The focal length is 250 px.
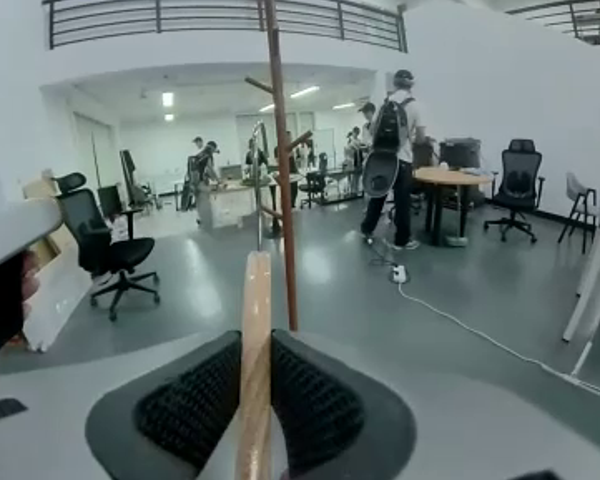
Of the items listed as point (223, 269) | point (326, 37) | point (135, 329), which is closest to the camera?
point (135, 329)

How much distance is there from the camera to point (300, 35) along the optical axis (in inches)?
137.42

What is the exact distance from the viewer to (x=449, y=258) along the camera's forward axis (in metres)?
2.651

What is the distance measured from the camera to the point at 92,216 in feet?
5.998

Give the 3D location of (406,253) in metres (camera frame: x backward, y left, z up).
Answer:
(-2.865, -1.221, -0.166)

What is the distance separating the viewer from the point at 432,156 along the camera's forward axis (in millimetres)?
4110

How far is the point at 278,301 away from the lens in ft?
7.066

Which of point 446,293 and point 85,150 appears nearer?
point 446,293

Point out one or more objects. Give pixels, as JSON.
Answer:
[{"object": "hanger", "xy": [253, 394]}, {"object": "coat stand", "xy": [281, 145]}]

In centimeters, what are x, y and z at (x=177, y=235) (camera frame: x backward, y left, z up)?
(-383.3, 202.0, 4.9)

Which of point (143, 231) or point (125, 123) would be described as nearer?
point (143, 231)

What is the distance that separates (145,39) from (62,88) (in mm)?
1545

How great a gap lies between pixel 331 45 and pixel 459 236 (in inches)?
150.49

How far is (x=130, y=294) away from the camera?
2156 millimetres

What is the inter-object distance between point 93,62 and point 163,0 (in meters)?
1.436

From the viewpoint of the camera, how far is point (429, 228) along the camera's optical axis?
3.337 meters

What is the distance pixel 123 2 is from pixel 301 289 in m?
4.564

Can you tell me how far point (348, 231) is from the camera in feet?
11.990
